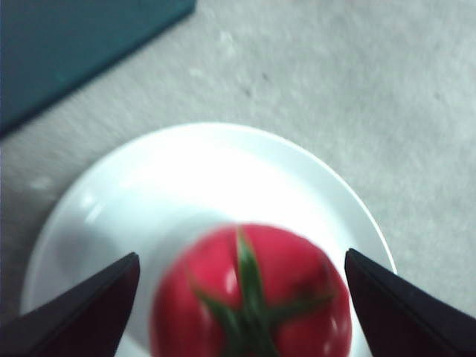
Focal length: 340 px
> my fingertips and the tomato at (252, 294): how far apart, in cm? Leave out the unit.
1.3
